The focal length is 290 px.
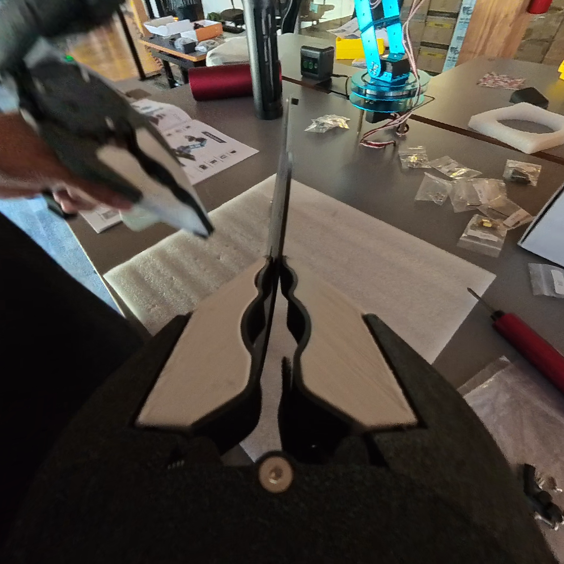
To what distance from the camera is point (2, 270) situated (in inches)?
6.80

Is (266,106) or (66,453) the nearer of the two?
(66,453)

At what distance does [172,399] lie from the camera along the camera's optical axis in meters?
0.068

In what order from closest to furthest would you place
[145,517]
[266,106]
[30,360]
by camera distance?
[145,517]
[30,360]
[266,106]

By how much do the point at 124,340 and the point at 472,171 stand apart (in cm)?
48.7

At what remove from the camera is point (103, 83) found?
0.244 metres

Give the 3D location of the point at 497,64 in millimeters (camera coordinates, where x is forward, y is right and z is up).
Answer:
(1488, 1078, 1083)

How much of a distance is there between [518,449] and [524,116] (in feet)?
1.867

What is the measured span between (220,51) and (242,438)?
2.877 feet

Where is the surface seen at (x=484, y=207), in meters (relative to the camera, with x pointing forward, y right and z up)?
(0.367, 0.253, 0.092)

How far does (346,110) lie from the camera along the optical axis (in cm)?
59.4

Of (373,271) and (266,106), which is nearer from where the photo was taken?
(373,271)

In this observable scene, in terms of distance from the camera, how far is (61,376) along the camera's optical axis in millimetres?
183

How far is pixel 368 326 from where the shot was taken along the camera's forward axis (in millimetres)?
90

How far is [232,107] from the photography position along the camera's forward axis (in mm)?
639

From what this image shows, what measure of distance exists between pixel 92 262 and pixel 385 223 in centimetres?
35.9

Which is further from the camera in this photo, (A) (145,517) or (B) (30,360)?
(B) (30,360)

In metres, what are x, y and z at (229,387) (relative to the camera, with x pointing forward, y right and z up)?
(0.071, -0.013, -0.026)

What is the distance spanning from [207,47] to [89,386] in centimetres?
312.1

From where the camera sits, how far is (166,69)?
3.334 metres

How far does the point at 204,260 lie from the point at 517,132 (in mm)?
507

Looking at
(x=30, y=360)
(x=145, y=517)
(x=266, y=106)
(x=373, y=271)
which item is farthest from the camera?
(x=266, y=106)

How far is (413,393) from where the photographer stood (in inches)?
2.73
